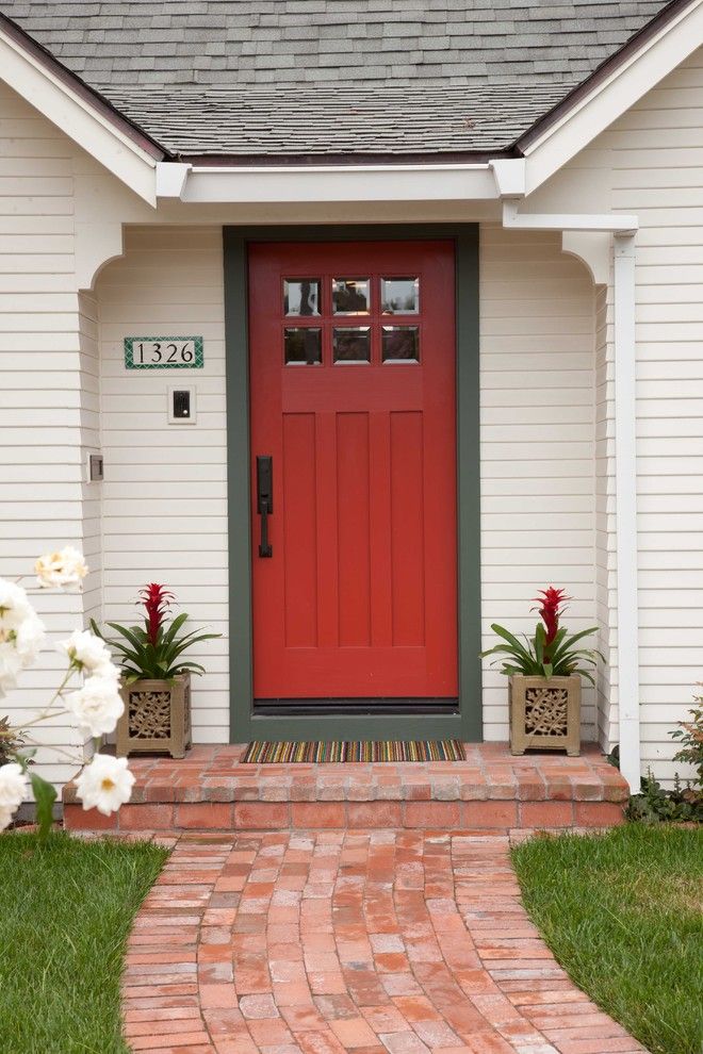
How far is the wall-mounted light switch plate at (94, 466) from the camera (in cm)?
536.7
